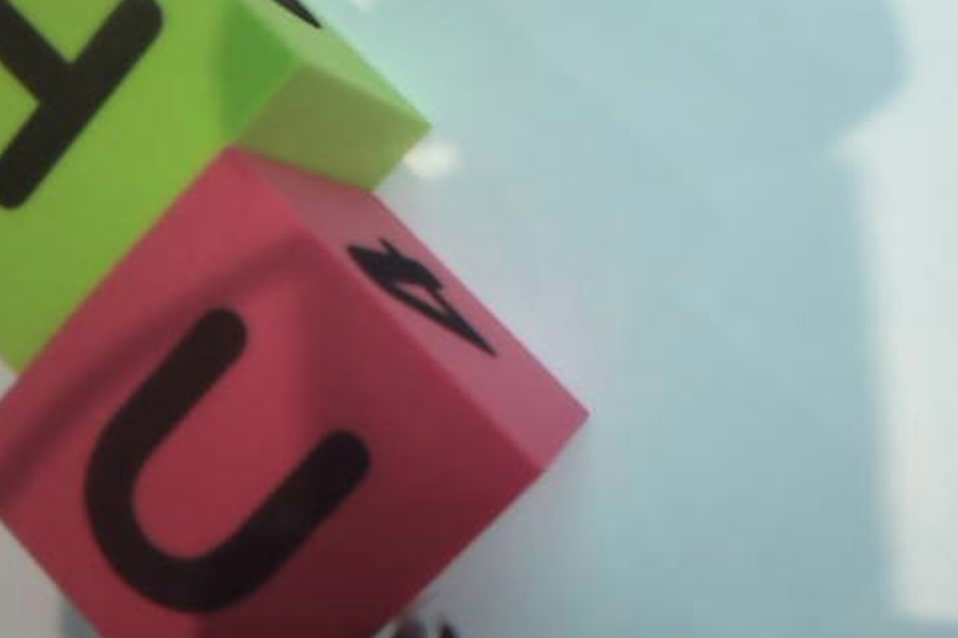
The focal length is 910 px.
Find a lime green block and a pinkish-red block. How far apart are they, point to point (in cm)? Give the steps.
Lime green block: at (74, 42), depth ~ 10.2 cm
Pinkish-red block: at (278, 417), depth ~ 9.5 cm
Difference in the image plane ~ 4.8 cm
Depth difference = 10.2 - 9.5 = 0.7 cm
Total distance = sqrt(difference in the image plane**2 + depth difference**2) = sqrt(4.8**2 + 0.7**2) = 4.9 cm
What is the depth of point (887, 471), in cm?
13.4
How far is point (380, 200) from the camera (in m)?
0.15
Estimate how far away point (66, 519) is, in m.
0.10
